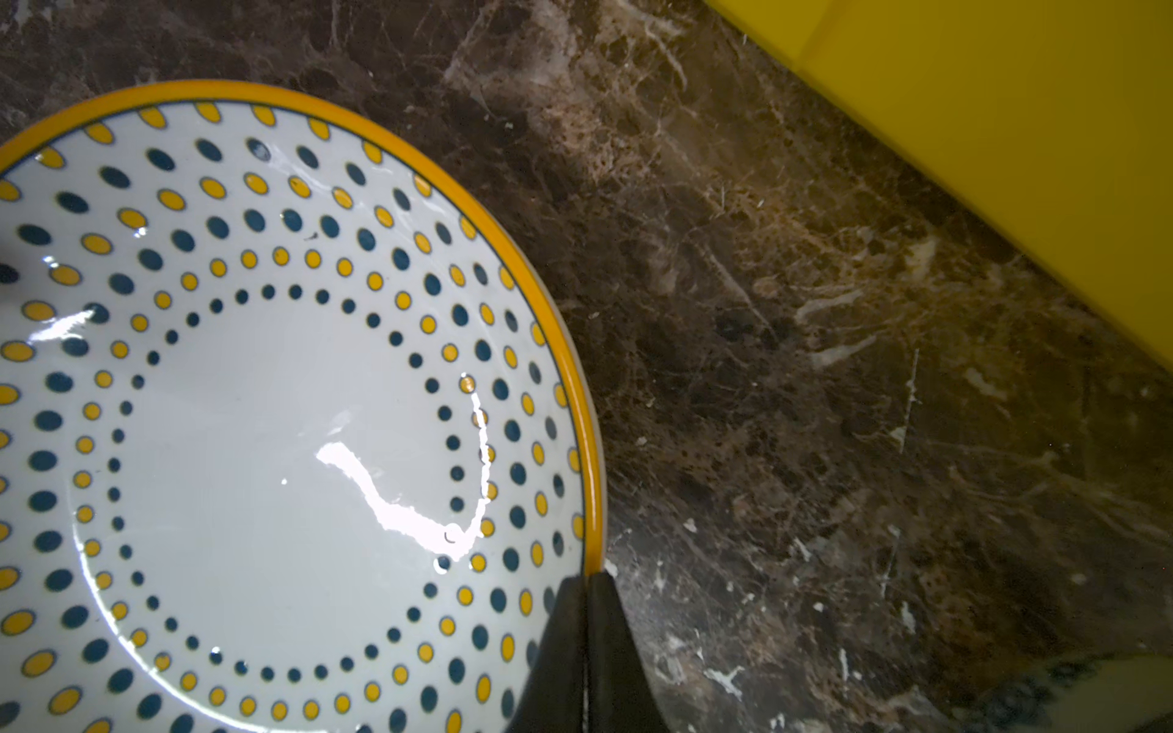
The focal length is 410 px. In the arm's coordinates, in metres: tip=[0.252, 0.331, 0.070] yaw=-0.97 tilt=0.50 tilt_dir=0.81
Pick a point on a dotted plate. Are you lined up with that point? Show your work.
Dotted plate: pixel (303, 459)
Spot straight below the gripper: (588, 563)
Offset right in the image ≈ -0.095 m
Offset up in the image ≈ 0.022 m
Image right, in the arm's axes = (cos(yaw), sin(yaw)) = (cos(-0.97), sin(-0.97)) = (0.565, -0.825)
Image up, in the arm's axes = (-sin(yaw), cos(yaw)) = (0.825, 0.565)
Move = offset right × image right + offset up × image up = -0.095 × (0.565, -0.825) + 0.022 × (0.825, 0.565) = (-0.036, 0.091) m
Target = tip + move = (0.252, 0.331) + (-0.036, 0.091) = (0.216, 0.422) m
Length of the move = √((-0.036)² + 0.091²) = 0.098 m
Lined up (within 0.02 m)? 0.098 ≥ 0.02, so no
